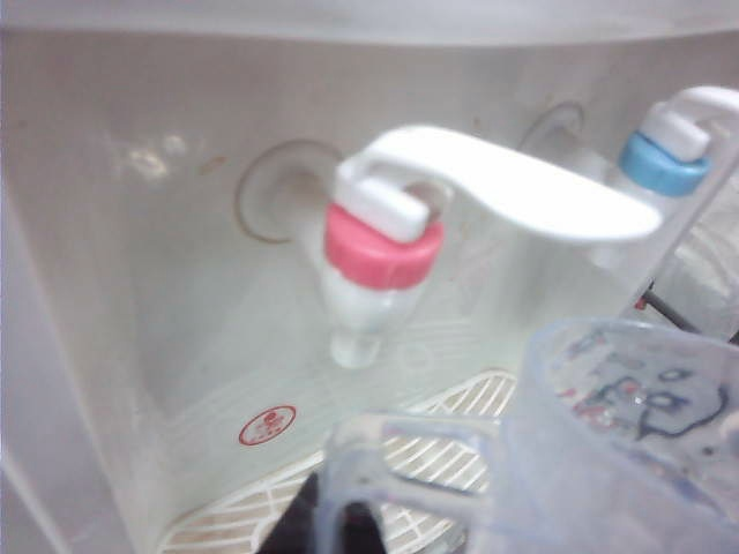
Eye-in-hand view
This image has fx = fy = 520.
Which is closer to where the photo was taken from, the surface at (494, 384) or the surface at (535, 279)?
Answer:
The surface at (535, 279) is nearer the lens.
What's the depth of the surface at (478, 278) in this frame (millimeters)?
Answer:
It's about 247 mm away.
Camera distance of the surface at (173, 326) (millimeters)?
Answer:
The depth is 157 mm.
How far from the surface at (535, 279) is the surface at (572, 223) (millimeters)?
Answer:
I'd say 209 mm.
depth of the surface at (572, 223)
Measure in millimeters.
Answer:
78 mm, roughly.
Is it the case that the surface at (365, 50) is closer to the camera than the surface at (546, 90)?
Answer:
yes
